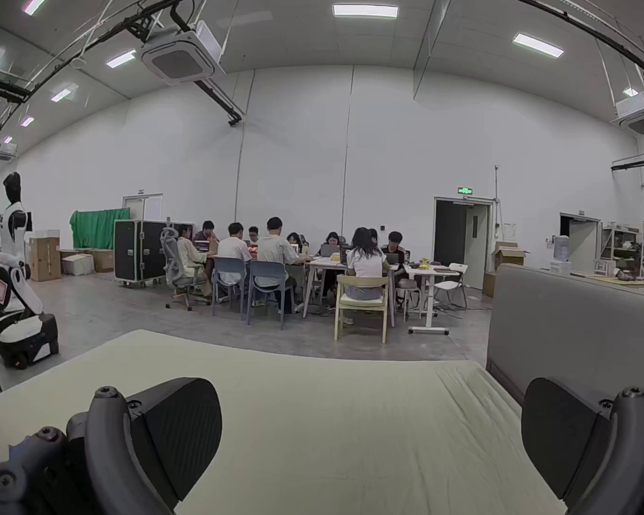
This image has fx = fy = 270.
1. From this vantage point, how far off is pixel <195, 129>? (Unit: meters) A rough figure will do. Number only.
6.4
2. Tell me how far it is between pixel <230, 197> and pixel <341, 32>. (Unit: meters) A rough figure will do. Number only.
4.6
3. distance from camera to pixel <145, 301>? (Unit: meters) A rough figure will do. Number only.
3.9
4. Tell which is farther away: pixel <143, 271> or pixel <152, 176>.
pixel <152, 176>
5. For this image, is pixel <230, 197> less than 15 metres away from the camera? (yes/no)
yes
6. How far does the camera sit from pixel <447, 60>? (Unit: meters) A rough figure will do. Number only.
4.8
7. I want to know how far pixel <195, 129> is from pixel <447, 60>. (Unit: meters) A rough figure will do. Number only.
6.7
